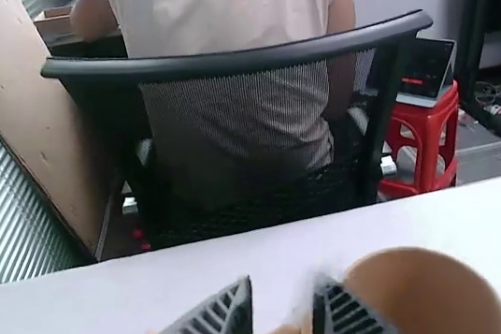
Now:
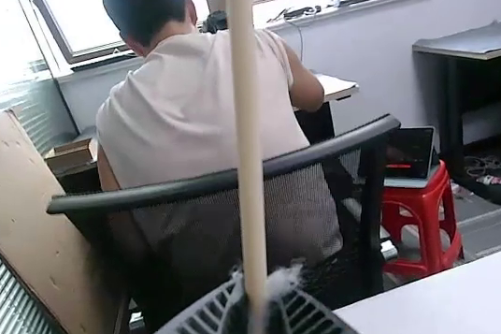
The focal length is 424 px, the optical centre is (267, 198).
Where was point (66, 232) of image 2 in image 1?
[57, 107]
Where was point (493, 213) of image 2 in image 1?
[493, 145]
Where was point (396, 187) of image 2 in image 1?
[404, 103]
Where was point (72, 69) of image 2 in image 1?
out of view
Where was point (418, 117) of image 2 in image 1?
[439, 30]
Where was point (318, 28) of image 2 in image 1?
out of view
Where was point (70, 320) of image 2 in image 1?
[61, 197]
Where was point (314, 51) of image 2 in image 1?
out of view
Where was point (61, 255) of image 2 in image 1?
[52, 132]
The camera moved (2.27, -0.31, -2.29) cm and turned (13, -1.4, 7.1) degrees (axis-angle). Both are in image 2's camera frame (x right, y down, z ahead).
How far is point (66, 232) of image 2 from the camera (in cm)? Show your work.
Same point in image 1: (57, 107)
Lens distortion: small
Without the rotation = (57, 107) rotated by (-13, 1.4, -7.1) degrees = (69, 230)
Shift in x = 69 − 66 = 3 px, too small to triangulate
Depth ≈ 137.8 cm
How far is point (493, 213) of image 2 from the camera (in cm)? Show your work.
Same point in image 1: (493, 145)
Lens distortion: small
Without the rotation = (493, 145) rotated by (-13, 1.4, -7.1) degrees = (502, 213)
Shift in x = 502 − 493 = 9 px, too small to triangulate
Depth ≈ 190.2 cm
